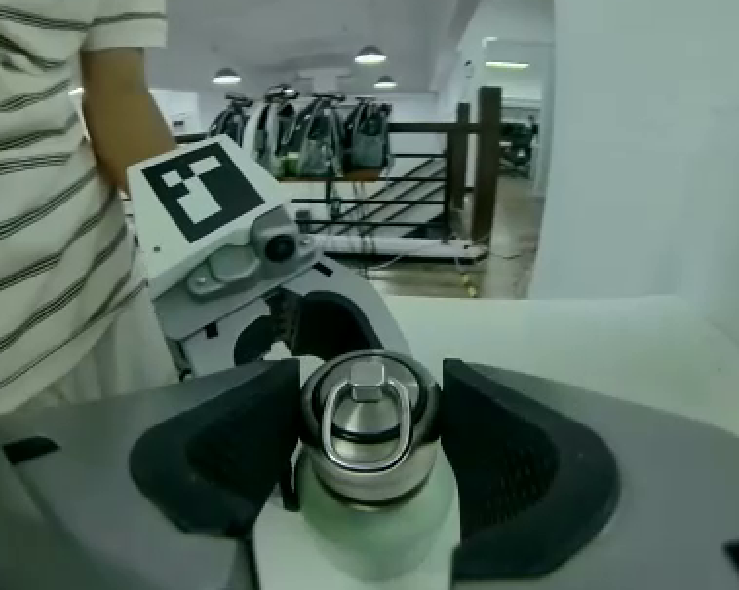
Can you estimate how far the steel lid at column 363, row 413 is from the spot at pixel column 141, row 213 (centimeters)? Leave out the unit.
13.0

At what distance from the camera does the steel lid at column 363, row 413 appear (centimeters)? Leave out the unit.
9.5

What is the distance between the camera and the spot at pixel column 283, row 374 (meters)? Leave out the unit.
0.094

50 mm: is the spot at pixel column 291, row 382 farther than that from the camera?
yes

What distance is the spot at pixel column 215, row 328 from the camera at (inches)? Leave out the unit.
5.7

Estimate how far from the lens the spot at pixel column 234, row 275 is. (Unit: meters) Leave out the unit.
0.146

